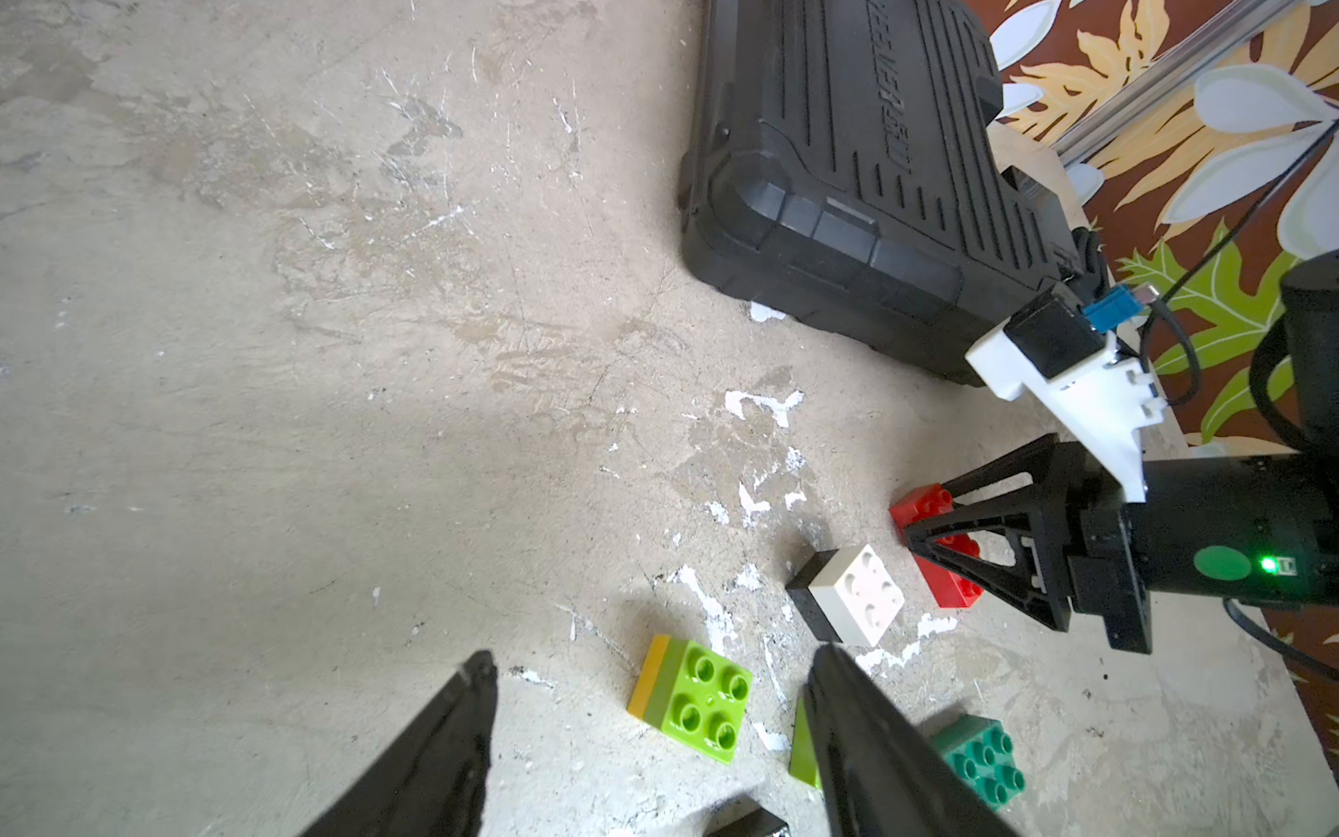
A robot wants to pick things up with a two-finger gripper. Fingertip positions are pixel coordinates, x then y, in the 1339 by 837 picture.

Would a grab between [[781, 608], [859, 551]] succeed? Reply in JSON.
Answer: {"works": true}

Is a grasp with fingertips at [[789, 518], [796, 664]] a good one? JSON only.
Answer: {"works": false, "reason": "slips"}

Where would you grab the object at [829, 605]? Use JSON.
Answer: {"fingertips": [[789, 531], [873, 661]]}

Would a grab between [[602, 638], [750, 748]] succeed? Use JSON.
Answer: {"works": true}

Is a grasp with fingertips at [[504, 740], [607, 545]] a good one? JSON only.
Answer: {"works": false, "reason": "misses"}

